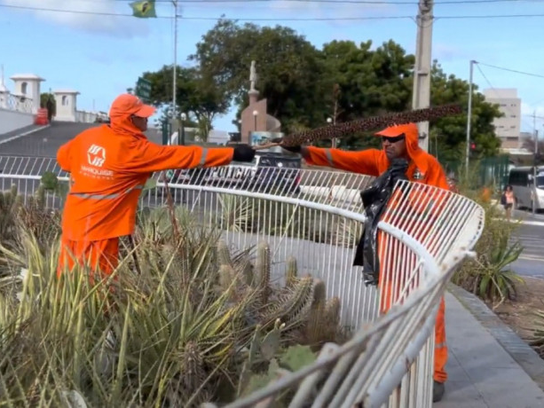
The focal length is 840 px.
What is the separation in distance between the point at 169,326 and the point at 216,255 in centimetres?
175

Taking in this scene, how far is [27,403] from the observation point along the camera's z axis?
9.81ft

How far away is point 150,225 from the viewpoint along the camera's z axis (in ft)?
21.0

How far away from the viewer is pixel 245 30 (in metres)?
46.7

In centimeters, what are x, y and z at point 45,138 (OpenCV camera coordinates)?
(-985, -284, 3634)

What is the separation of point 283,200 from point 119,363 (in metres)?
3.70

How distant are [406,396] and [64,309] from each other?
1721 mm

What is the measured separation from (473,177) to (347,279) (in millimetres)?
7672

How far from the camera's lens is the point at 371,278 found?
489cm

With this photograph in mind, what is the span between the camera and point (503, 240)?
34.6ft

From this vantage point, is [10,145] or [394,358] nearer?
[394,358]

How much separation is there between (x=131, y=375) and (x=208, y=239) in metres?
1.95

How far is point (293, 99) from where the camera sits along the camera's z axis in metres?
46.7

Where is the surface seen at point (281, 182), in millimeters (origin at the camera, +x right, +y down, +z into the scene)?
(84, -188, 7287)

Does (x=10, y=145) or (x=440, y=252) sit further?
(x=10, y=145)

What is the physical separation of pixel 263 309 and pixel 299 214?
1710 mm

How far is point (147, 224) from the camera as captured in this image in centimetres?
649

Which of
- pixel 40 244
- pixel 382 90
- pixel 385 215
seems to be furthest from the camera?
pixel 382 90

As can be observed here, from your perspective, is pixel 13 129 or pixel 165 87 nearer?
pixel 13 129

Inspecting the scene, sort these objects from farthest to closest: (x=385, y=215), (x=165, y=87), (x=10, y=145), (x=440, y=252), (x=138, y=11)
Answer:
(x=165, y=87) > (x=10, y=145) > (x=138, y=11) > (x=385, y=215) > (x=440, y=252)

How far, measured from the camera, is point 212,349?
12.9ft

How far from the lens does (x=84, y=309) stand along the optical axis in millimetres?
3926

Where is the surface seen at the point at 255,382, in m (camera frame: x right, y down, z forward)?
(-0.05, 0.50, 2.38)
